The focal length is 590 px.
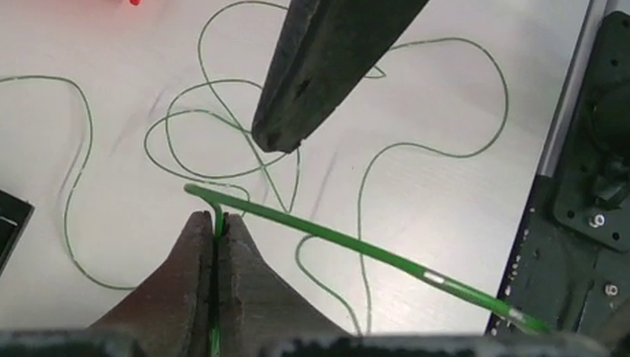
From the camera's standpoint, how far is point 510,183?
1.636 feet

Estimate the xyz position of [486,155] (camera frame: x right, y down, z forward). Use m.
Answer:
(0.135, -0.019, 0.497)

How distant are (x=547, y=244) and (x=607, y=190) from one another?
0.211 feet

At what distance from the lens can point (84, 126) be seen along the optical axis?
0.41 metres

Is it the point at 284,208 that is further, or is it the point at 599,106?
the point at 599,106

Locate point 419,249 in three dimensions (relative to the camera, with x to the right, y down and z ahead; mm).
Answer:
(77, 53, 466)

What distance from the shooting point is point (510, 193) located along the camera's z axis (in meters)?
0.50

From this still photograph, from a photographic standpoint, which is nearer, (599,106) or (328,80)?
(328,80)

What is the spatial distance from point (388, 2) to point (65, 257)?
1.169 ft

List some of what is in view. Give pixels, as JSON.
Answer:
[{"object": "thin green cable", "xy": [362, 248]}]

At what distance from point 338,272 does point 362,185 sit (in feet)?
0.23

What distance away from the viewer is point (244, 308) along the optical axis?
8.6 cm

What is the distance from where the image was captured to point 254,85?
45.2cm

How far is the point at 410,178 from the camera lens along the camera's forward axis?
475mm

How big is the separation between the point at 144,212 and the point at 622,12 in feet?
1.45

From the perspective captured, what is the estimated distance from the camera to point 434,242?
1.544ft

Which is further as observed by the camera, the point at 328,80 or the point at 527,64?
the point at 527,64

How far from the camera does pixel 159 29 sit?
1.439ft
